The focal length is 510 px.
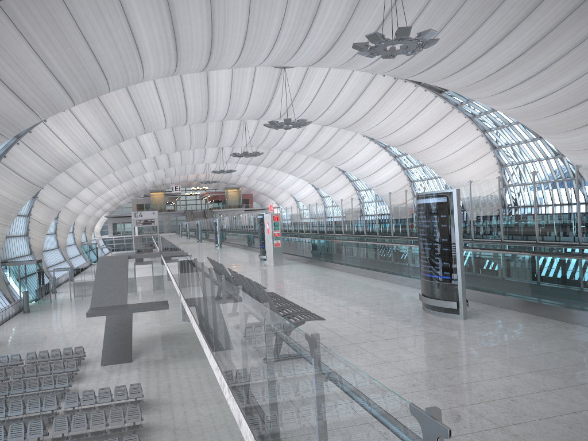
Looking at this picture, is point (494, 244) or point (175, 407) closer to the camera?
point (494, 244)

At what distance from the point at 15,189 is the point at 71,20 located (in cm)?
2364

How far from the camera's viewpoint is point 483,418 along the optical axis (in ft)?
12.6

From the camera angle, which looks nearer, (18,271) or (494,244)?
(494,244)

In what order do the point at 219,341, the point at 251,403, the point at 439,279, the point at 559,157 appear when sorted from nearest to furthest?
the point at 251,403, the point at 219,341, the point at 439,279, the point at 559,157

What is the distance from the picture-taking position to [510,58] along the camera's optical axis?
32.5 m

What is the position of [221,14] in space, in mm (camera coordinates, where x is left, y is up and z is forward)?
(3693, 10550, 26098)

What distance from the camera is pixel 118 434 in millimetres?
16277

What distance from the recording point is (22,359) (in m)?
26.9

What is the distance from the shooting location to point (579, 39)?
101 feet

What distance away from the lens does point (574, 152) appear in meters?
39.6

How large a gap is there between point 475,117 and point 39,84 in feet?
124

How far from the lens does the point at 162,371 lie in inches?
912

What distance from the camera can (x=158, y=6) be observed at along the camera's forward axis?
80.1ft

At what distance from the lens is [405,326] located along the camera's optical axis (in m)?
7.09

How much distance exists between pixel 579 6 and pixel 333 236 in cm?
2174

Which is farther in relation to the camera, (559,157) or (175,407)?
(559,157)

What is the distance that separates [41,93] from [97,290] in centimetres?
1048

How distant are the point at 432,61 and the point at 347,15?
808 centimetres

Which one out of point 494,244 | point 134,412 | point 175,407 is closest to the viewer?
point 494,244

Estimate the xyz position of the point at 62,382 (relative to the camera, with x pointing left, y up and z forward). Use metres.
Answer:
(9.20, -6.43, 20.27)

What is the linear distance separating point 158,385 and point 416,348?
17.6 m

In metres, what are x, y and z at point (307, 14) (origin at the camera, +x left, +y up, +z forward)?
(-0.73, 11.19, 27.67)
